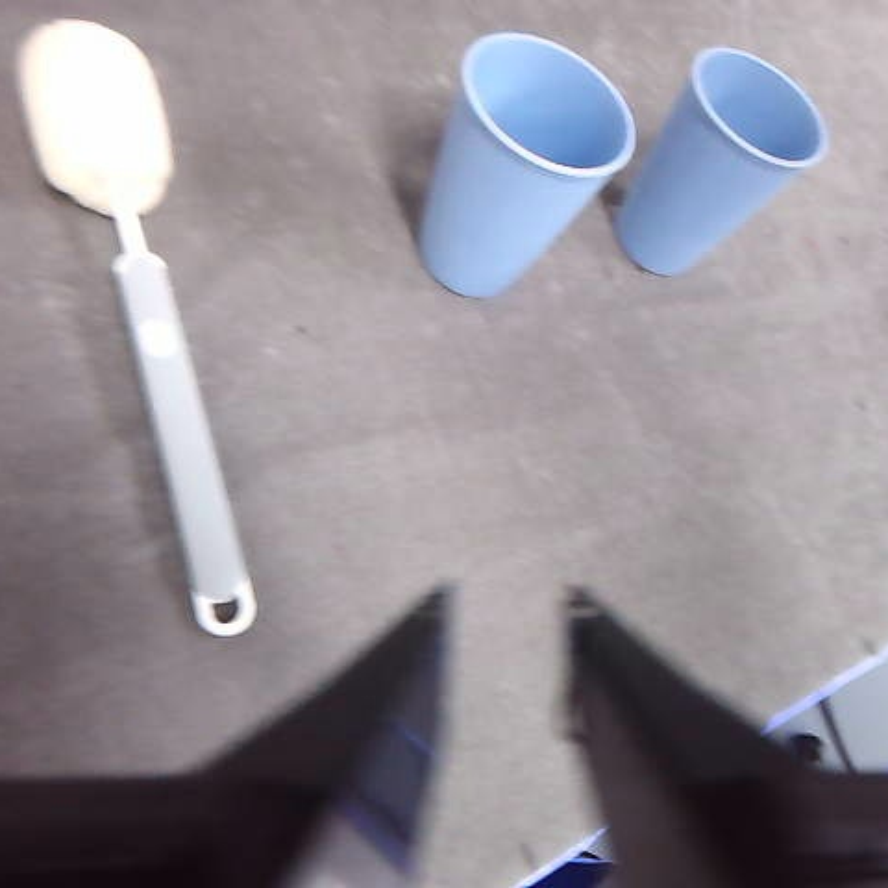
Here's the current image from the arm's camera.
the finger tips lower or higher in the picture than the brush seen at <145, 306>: lower
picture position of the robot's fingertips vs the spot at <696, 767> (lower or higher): higher
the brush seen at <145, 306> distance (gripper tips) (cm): 28.8
